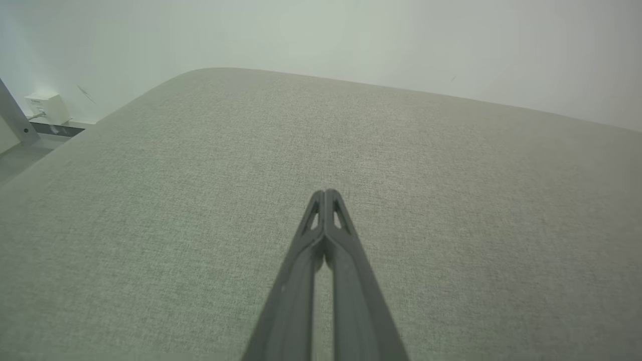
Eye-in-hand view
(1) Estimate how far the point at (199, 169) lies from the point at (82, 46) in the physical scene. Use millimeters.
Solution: 718 mm
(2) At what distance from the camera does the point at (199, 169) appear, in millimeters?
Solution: 223 mm
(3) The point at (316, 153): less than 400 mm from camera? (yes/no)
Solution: Yes
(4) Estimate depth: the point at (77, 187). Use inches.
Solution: 8.0 in
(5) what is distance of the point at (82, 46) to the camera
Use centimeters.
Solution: 58.7 cm
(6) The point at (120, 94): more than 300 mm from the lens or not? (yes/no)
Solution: Yes
